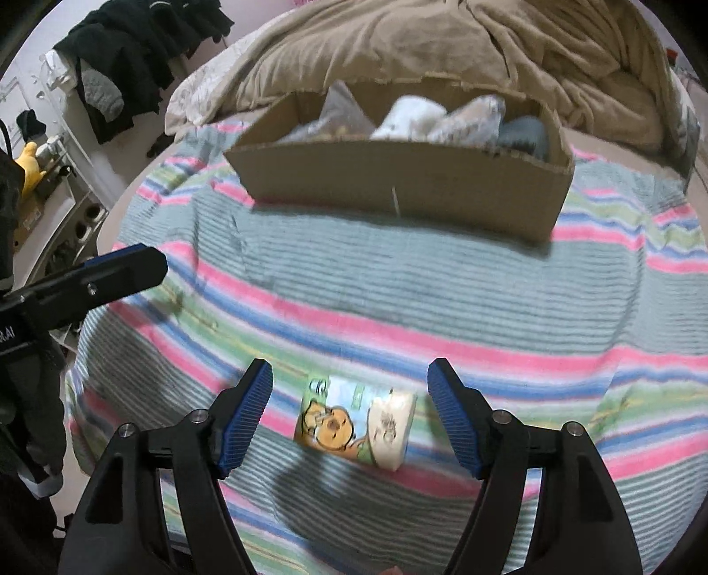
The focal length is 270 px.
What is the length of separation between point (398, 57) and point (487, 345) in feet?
1.509

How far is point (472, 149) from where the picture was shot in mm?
120

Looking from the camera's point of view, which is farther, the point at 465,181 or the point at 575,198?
the point at 575,198

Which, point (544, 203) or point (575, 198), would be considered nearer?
point (544, 203)

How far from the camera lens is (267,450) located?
6.22 inches

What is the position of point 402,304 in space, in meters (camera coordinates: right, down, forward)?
(0.032, 0.009, 0.167)

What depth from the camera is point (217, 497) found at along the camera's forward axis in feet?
0.144

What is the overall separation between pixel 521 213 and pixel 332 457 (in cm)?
19.4

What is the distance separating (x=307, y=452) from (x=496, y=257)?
0.580 feet

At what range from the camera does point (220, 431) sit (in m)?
0.067

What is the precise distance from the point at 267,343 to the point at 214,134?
37.2 cm

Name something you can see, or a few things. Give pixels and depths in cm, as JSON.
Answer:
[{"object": "tissue pack", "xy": [356, 427], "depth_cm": 13.4}]

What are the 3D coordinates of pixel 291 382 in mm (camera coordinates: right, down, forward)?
(-40, 64, 177)

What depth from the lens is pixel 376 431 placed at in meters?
0.130

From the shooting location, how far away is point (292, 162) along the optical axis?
17.9 cm

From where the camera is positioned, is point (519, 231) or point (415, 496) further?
point (519, 231)

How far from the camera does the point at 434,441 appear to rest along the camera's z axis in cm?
13.2

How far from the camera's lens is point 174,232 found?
22.4cm
